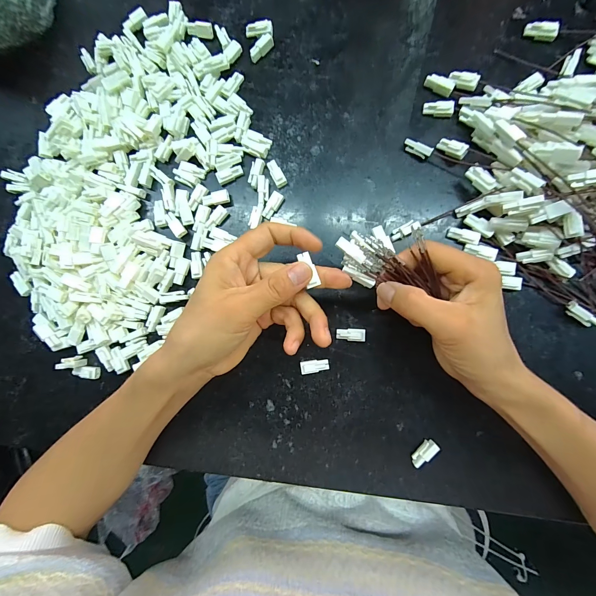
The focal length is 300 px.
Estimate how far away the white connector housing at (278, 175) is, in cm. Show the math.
Edge pixels: (269, 161), (283, 187)
Real size ≈ 2.7 cm
Size in pixels = √((283 - 269)² + (187 - 161)²) = 30 px
Distance = focal length · real size / size in pixels = 300 · 2.7 / 30 = 27.0 cm
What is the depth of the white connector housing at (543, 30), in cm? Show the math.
Edge pixels: (523, 30), (559, 32)
Real size ≈ 3.1 cm
Size in pixels = √((559 - 523)² + (32 - 30)²) = 36 px
Distance = focal length · real size / size in pixels = 300 · 3.1 / 36 = 25.8 cm
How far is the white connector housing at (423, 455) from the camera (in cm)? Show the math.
Edge pixels: (435, 443), (413, 466)
Real size ≈ 2.7 cm
Size in pixels = √((435 - 413)² + (466 - 443)²) = 32 px
Distance = focal length · real size / size in pixels = 300 · 2.7 / 32 = 25.3 cm
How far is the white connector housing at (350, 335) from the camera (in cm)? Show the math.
Edge pixels: (335, 334), (365, 336)
Real size ≈ 2.7 cm
Size in pixels = √((365 - 335)² + (336 - 334)²) = 30 px
Distance = focal length · real size / size in pixels = 300 · 2.7 / 30 = 27.0 cm
